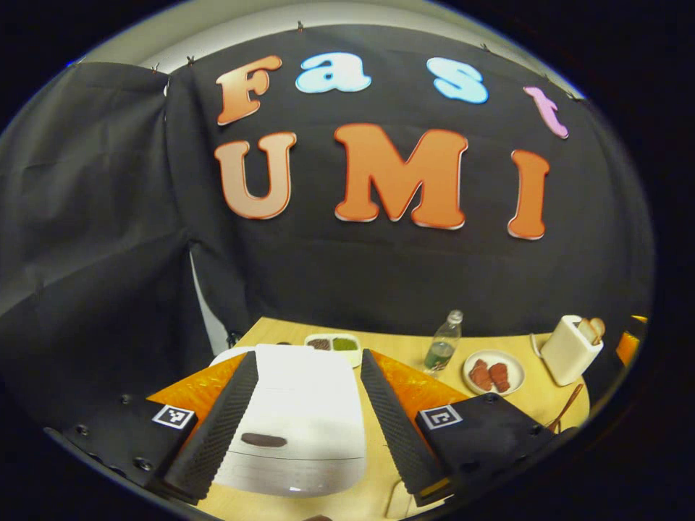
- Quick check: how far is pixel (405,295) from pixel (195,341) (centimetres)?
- 95.8 cm
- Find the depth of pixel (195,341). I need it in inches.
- 34.1 in
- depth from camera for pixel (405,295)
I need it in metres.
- 0.674 m
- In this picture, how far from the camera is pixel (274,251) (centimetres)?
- 73.7 cm
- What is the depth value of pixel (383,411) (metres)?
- 0.094 m
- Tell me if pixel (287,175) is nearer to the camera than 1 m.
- Yes
